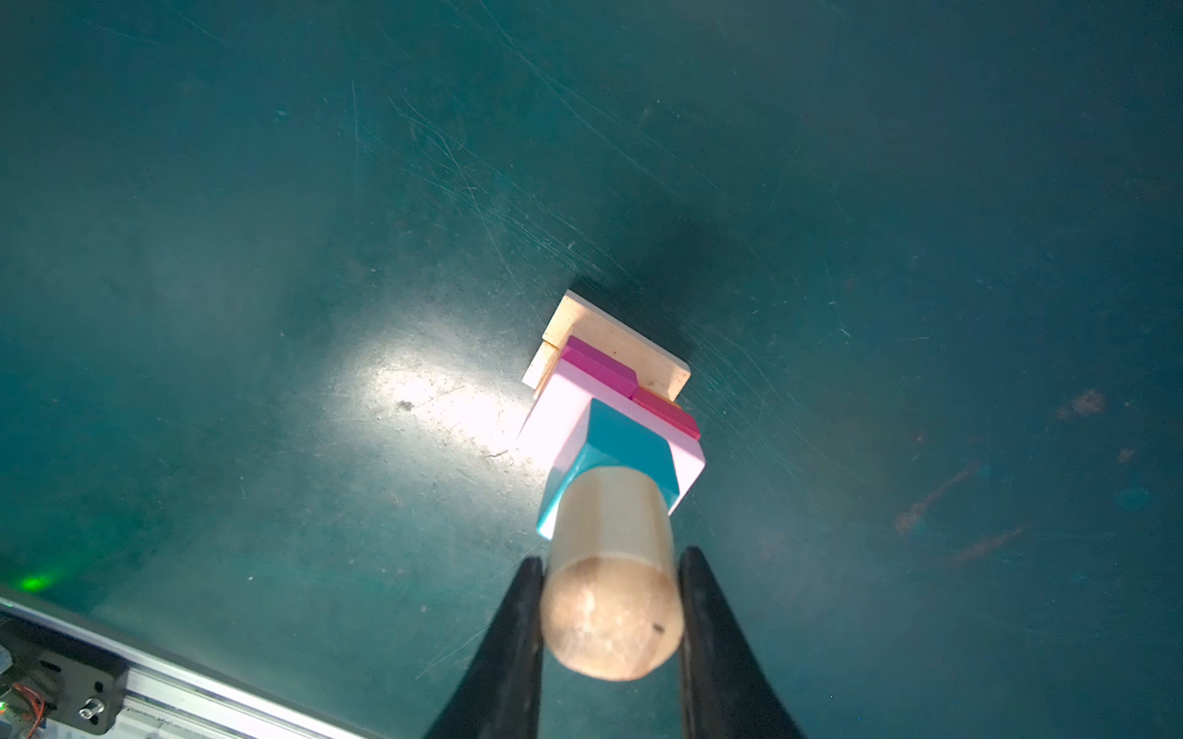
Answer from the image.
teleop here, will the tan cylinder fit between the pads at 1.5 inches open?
yes

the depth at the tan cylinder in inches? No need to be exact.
approx. 3 inches

